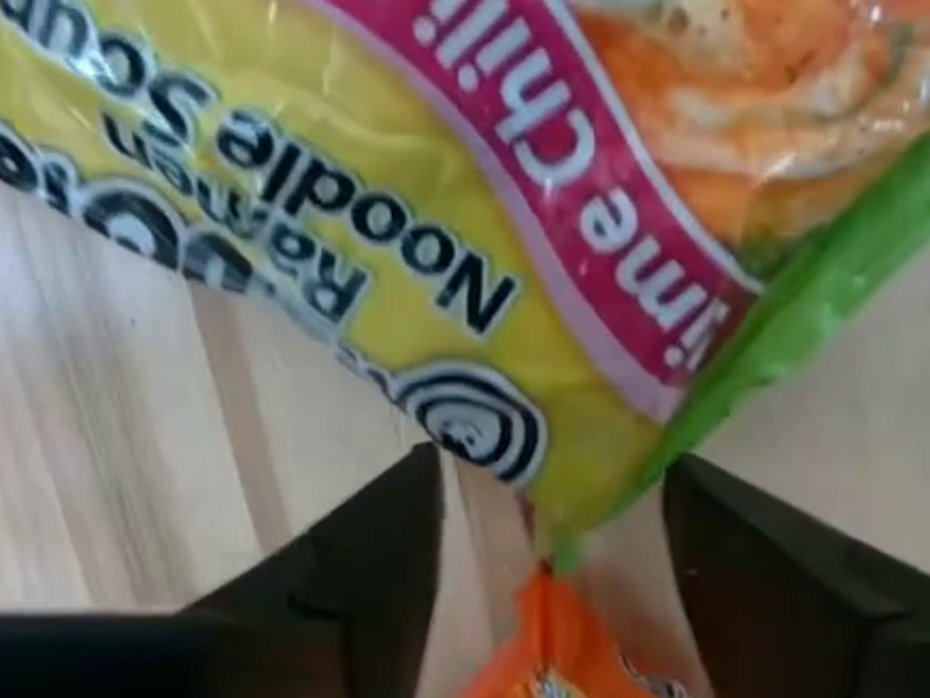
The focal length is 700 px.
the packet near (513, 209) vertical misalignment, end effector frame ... up by 4 centimeters
